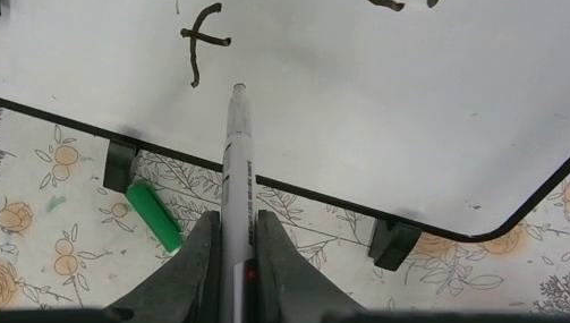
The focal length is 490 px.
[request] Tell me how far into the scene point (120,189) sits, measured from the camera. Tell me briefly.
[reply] Close to 9.9 in.
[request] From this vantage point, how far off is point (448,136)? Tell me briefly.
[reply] Somewhere near 9.0 in.
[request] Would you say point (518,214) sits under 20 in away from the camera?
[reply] yes
